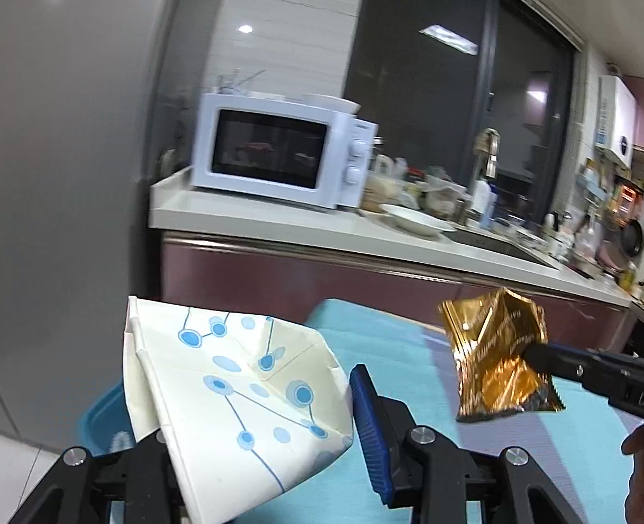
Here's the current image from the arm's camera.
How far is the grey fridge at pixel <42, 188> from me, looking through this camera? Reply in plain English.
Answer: Maybe 46.2 centimeters.
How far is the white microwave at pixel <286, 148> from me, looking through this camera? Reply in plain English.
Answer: Maybe 77.4 centimeters.
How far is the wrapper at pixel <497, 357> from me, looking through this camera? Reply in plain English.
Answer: Maybe 19.0 centimeters.
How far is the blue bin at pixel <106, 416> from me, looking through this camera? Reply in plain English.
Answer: Maybe 30.0 centimeters.
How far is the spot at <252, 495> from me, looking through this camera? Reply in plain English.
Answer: Maybe 7.3 centimeters.
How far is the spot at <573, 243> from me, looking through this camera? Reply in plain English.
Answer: Maybe 136.6 centimeters.
